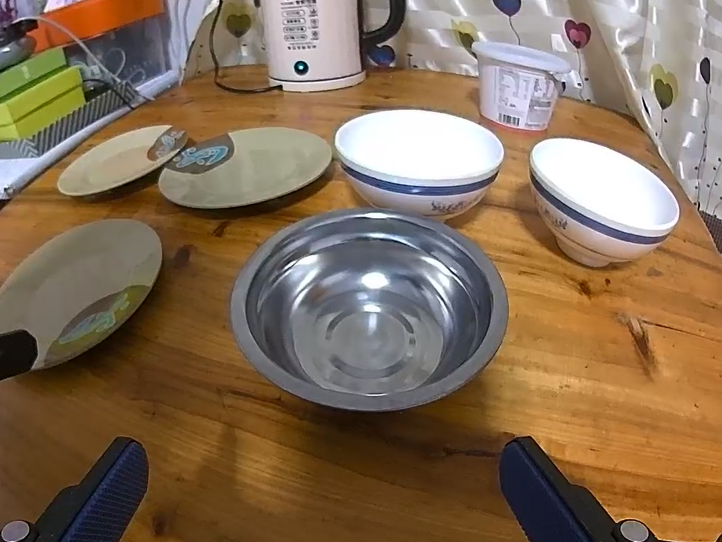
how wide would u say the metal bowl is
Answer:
0.127 m
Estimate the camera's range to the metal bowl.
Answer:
0.232 m
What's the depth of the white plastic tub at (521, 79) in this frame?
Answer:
0.359 m
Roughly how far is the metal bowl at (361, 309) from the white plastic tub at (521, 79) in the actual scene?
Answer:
0.337 m
